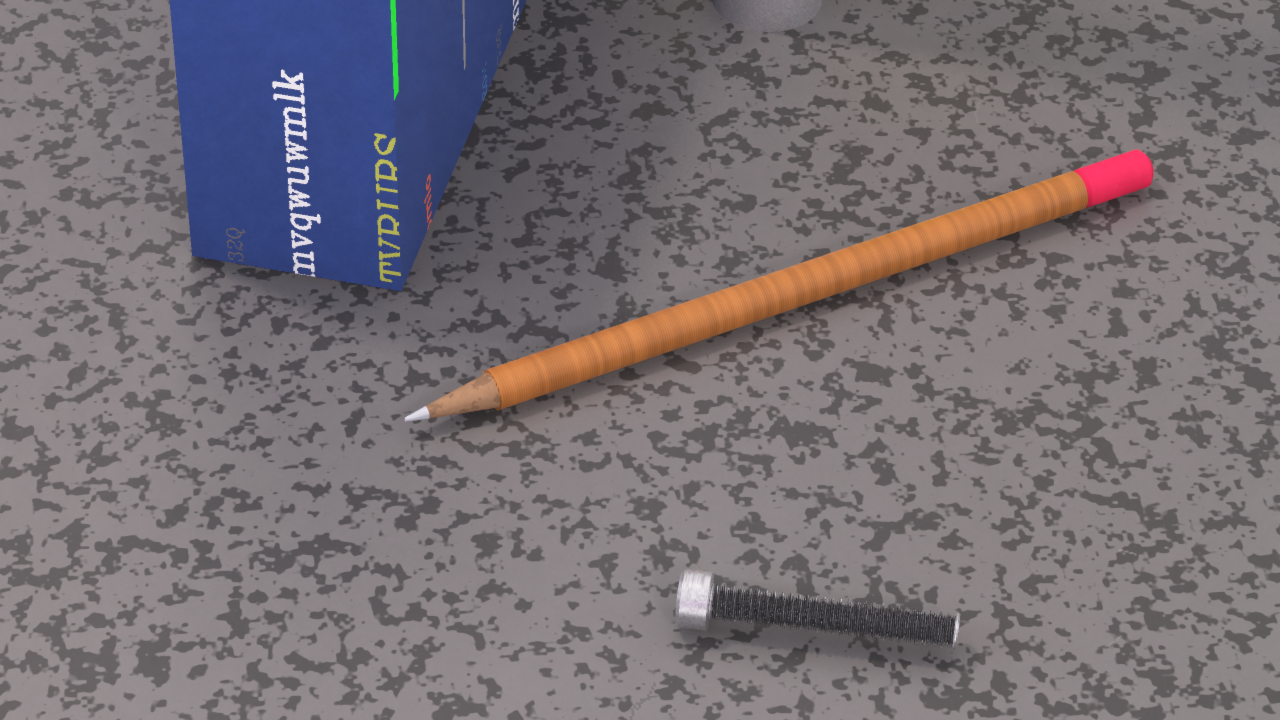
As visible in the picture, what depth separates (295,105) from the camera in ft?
2.004

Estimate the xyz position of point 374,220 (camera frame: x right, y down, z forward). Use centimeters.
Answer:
(-4.5, -2.4, 62.4)

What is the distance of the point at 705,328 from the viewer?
62.2cm

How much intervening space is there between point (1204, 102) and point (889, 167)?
63 millimetres

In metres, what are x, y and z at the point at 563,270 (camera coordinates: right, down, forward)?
(-0.013, -0.016, 0.639)

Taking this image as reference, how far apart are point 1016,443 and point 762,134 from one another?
0.090m

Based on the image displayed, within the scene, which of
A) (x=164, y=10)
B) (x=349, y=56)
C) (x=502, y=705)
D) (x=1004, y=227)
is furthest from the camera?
(x=164, y=10)

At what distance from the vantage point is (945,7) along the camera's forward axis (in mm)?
697

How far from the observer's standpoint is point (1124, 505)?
0.598 meters

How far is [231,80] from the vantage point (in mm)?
610

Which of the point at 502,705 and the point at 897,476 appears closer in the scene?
the point at 502,705

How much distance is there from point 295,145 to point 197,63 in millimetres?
22

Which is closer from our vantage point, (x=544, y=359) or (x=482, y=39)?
(x=544, y=359)

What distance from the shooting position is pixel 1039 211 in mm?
645

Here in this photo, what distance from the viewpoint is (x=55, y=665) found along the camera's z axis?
22.39 inches

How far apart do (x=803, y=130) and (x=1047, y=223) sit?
0.050 metres

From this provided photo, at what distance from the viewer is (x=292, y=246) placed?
24.89 inches
